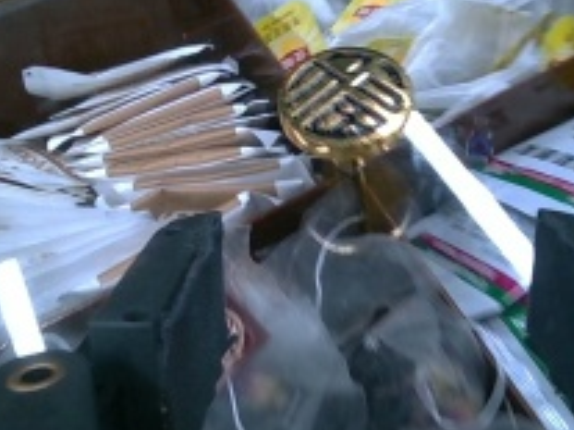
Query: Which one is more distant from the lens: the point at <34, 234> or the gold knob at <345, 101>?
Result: The point at <34, 234>
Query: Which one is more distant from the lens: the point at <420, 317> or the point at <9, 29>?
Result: The point at <9, 29>
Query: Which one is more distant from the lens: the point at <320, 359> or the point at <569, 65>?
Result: The point at <569, 65>
